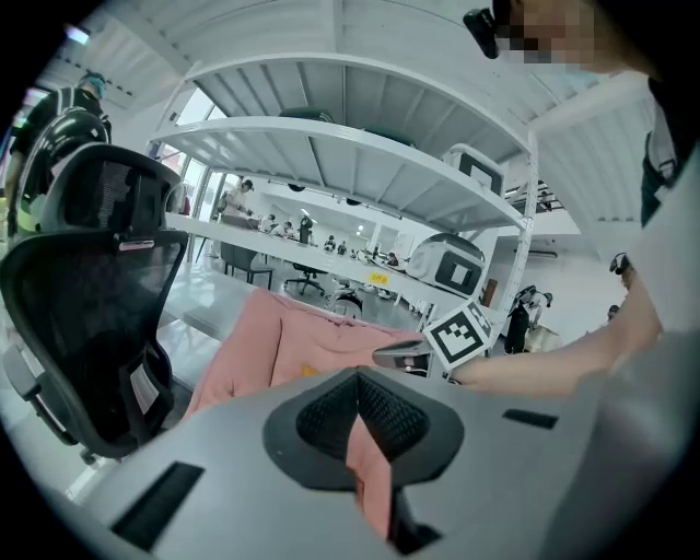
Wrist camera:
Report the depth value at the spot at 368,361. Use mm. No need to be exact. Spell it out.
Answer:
Four hundred ninety millimetres
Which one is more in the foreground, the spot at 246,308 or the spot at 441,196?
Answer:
The spot at 246,308
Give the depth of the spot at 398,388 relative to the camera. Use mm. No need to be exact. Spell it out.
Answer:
Seventy-seven millimetres
